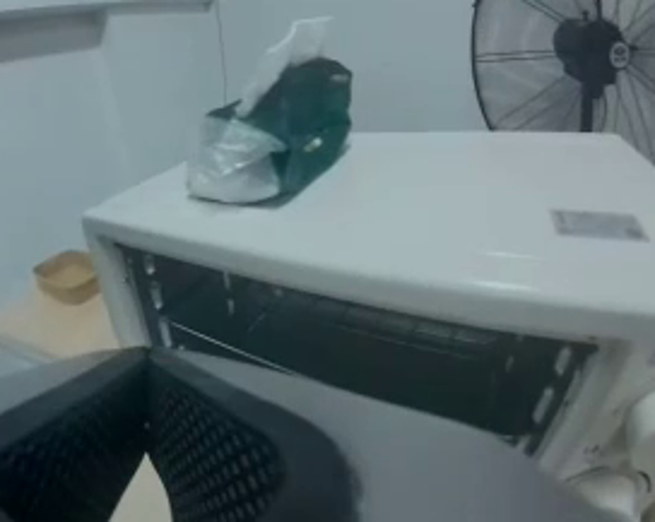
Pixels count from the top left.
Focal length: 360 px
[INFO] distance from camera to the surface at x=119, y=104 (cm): 124.6
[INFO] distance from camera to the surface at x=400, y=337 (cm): 50.5
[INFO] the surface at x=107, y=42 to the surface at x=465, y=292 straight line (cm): 159.2
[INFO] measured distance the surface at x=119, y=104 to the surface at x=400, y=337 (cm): 140.0
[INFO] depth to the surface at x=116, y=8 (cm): 107.6
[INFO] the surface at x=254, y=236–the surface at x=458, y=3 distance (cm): 153.9
